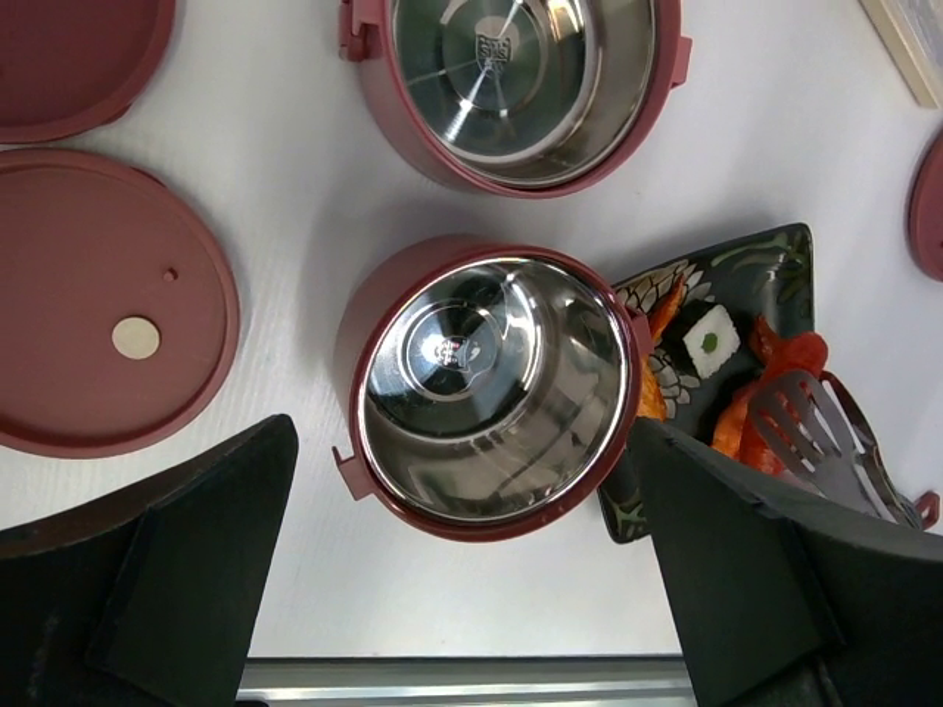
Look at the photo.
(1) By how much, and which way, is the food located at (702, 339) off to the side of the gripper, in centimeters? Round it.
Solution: right: 15
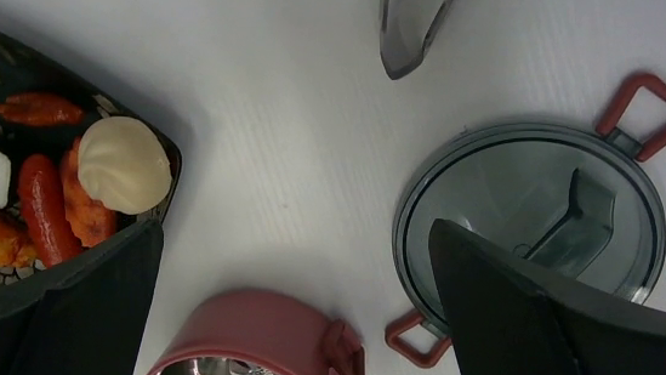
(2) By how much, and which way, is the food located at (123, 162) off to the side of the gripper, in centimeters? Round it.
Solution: left: 9
